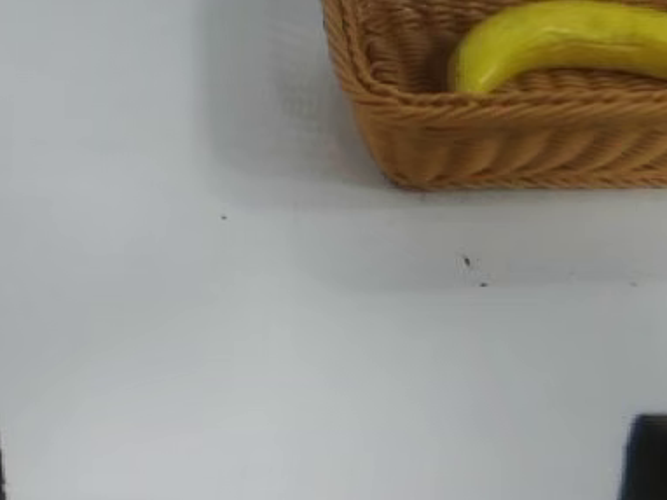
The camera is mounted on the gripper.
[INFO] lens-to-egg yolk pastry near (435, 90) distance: no egg yolk pastry visible
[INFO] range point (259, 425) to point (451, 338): 84 mm
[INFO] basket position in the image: (577, 142)
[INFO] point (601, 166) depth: 389 mm
